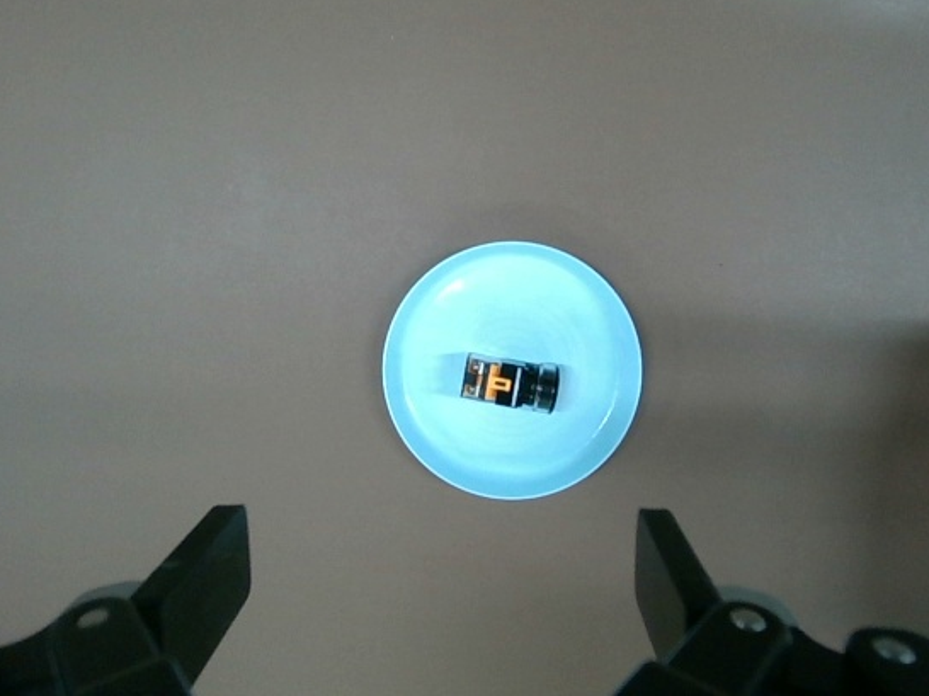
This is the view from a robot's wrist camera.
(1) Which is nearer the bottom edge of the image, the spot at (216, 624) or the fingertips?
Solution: the spot at (216, 624)
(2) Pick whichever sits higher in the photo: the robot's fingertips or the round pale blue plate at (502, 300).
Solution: the round pale blue plate at (502, 300)
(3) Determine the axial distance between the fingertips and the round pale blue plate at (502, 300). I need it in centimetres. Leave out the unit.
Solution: 32.5
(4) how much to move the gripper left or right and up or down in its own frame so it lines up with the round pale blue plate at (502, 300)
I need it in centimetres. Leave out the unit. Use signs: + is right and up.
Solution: [2.4, 3.0]
